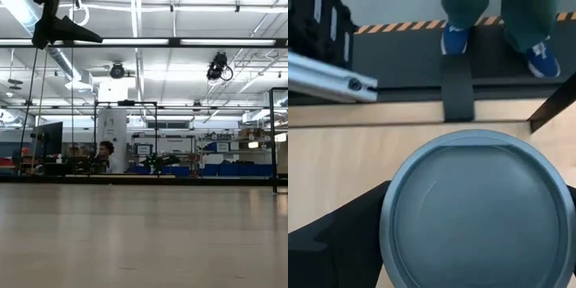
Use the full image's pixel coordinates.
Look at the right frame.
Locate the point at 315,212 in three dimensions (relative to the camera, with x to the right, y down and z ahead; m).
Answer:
(-0.071, 0.042, 0.163)

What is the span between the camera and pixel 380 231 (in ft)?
0.28

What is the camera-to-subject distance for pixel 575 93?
0.10 metres

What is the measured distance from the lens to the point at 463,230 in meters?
0.09

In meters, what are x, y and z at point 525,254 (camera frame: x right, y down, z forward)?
(0.031, 0.037, 0.085)

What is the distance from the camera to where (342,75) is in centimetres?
20.6

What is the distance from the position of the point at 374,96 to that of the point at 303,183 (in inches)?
3.51

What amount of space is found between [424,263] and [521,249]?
0.109 feet

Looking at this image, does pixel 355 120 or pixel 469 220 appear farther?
pixel 355 120

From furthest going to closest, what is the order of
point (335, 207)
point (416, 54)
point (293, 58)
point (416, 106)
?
point (416, 54) → point (416, 106) → point (293, 58) → point (335, 207)

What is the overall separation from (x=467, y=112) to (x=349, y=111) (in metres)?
0.10

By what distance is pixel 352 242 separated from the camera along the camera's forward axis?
0.07m

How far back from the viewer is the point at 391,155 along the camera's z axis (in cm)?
16.5

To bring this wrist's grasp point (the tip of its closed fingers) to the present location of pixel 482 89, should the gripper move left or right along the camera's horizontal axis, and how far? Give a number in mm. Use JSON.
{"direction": "right", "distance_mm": 25}

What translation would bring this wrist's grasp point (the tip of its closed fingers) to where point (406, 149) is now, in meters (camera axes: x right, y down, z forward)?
(-0.034, -0.016, 0.056)

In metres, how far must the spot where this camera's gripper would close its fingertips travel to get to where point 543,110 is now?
0.06

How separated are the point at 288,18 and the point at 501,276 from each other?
11.76 inches

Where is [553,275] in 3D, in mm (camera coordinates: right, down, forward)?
(39, 42, 79)

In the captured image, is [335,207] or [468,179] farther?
[335,207]

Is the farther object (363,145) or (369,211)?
(363,145)

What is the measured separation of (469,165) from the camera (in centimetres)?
9.1

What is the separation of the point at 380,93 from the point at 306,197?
0.10 metres

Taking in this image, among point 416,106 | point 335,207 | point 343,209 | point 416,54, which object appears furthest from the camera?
point 416,54

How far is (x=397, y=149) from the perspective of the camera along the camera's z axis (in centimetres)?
16.5

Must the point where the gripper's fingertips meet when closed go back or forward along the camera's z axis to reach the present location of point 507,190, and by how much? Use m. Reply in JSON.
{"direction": "back", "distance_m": 0.019}

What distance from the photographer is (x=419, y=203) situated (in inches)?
3.57
